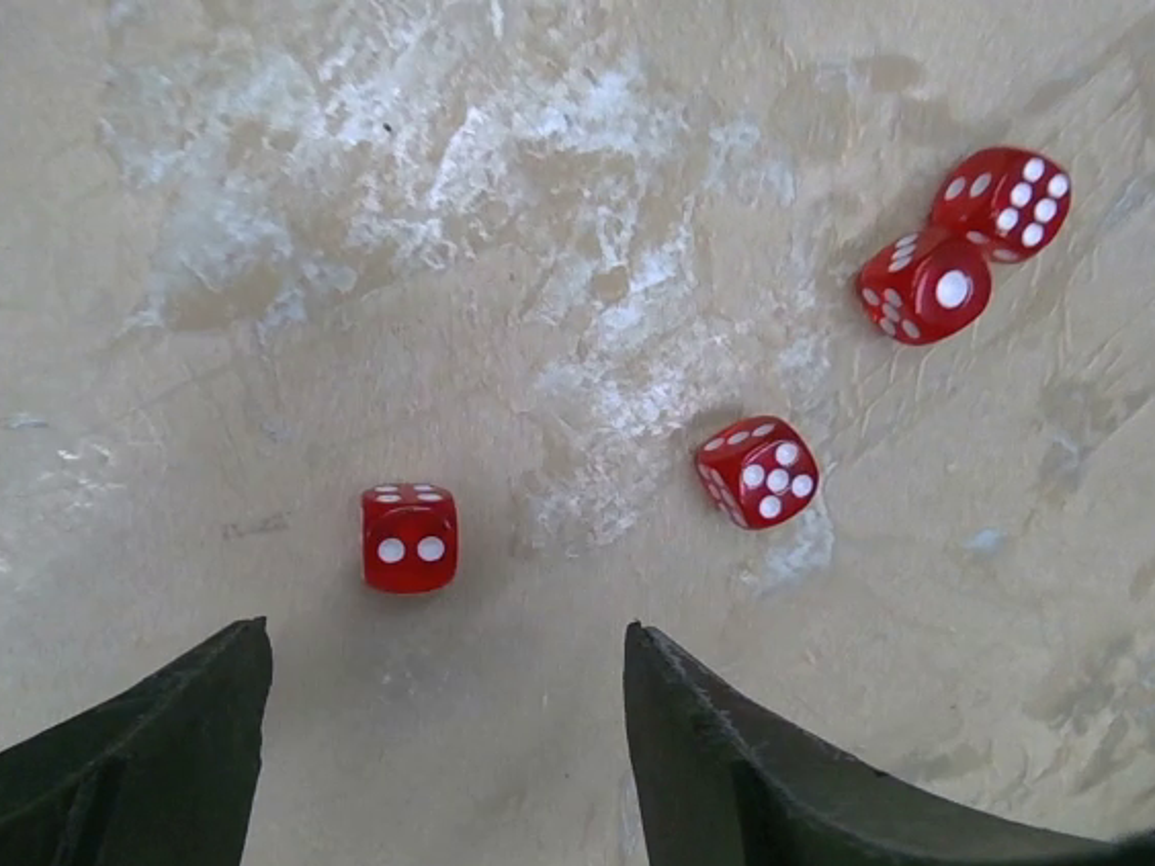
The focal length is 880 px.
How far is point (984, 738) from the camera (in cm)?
21.8
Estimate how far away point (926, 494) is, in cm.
19.9
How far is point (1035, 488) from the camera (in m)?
0.20
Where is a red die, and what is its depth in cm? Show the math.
Position in the image: (752, 461)
Edges: (728, 426), (790, 518)
Size in pixels = √((790 − 728)² + (518 − 426)²) = 111 px
Actual size ≈ 2.2 cm
Depth = focal length × actual size ÷ size in pixels = 880 × 2.2 ÷ 111 = 17.4 cm
